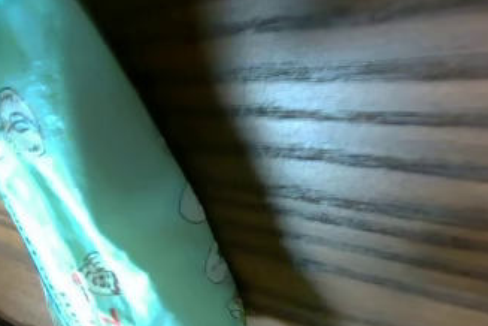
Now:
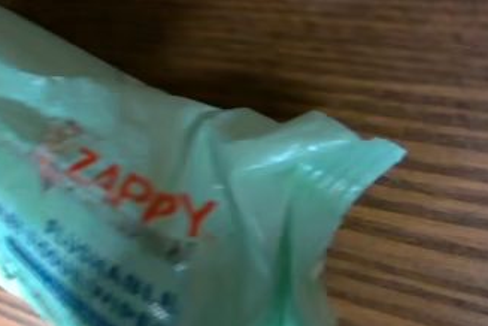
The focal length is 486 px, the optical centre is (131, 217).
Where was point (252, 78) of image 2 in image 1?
out of view
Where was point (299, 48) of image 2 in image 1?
out of view
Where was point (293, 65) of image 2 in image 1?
out of view
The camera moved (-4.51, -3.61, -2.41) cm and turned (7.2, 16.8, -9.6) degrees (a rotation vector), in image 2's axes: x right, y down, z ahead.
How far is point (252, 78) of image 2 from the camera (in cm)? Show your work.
Same point in image 1: out of view, so can't triangulate
Depth by eye: about 9.8 cm
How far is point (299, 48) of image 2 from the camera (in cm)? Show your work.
Same point in image 1: out of view, so can't triangulate
Depth by eye: about 9.2 cm
